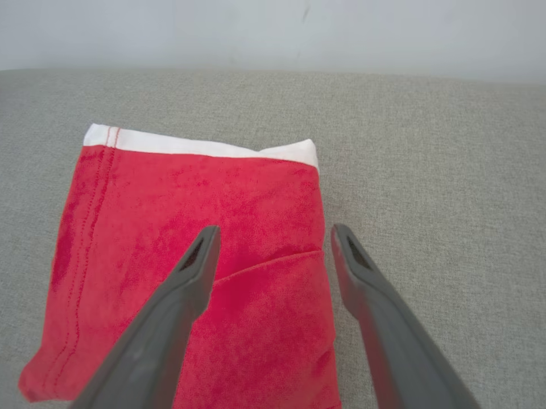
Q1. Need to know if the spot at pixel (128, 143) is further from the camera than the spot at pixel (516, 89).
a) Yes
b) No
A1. b

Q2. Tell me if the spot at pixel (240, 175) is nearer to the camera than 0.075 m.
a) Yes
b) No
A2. b

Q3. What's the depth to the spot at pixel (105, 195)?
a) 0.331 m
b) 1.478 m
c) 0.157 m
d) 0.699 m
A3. c

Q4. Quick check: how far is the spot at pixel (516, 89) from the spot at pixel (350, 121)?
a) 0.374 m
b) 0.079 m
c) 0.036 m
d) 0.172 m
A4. d

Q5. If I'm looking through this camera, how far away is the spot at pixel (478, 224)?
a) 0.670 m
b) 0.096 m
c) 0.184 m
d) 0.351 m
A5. c

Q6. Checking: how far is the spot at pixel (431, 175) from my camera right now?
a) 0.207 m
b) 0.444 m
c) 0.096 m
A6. a

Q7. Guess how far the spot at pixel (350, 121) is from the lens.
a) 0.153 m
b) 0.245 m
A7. b

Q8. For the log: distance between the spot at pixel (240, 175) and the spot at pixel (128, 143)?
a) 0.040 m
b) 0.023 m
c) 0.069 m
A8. c

